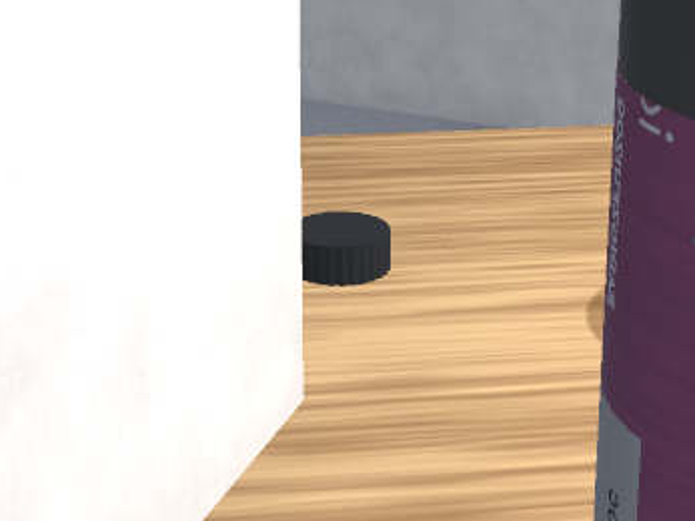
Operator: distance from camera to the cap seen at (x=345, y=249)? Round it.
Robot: About 62 cm from the camera.
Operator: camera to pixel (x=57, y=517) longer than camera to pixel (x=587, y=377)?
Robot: No
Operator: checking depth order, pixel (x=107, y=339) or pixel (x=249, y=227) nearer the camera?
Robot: Pixel (x=107, y=339) is nearer the lens.
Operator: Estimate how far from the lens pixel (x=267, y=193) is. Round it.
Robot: 50 cm, roughly.
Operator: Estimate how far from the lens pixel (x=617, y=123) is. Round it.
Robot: Depth: 31 cm.
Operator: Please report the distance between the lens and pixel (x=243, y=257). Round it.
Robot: Pixel (x=243, y=257) sits about 48 cm away.
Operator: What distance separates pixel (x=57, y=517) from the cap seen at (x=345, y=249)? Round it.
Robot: It's about 24 cm.
